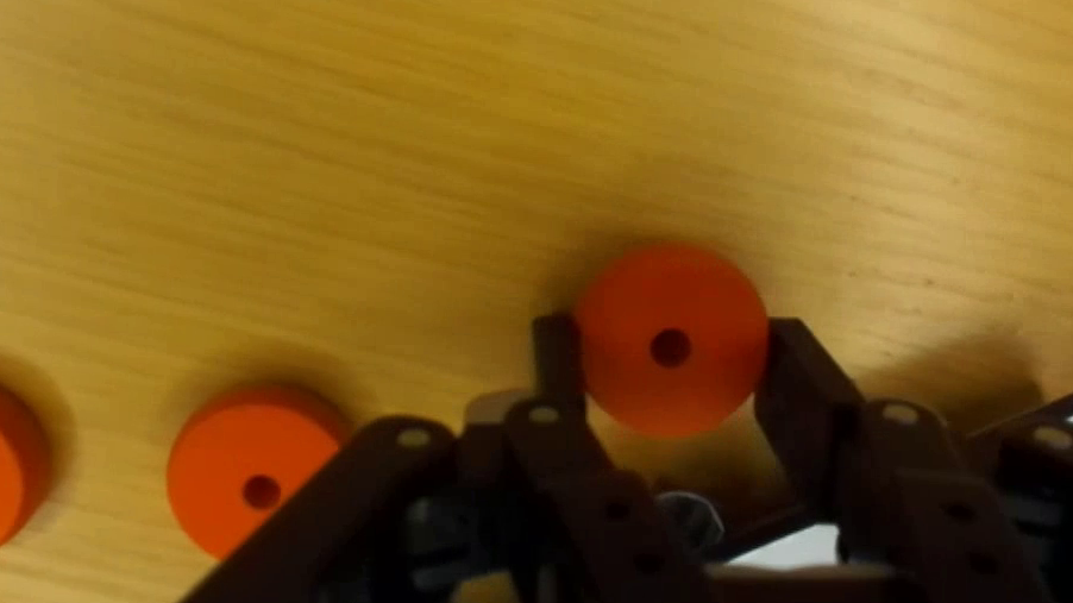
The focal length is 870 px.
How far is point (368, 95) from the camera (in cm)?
16.0
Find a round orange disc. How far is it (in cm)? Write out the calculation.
Location: (257, 441)
Endpoints: (178, 517), (306, 395)
Apparent size = sqrt((306 - 178)**2 + (517 - 395)**2) = 177 px
Real size ~ 3.3 cm
Distance from the camera = focal length * real size / apparent size = 870 * 3.3 / 177 = 16.2 cm
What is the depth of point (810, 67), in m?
0.164
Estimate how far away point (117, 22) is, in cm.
15.4
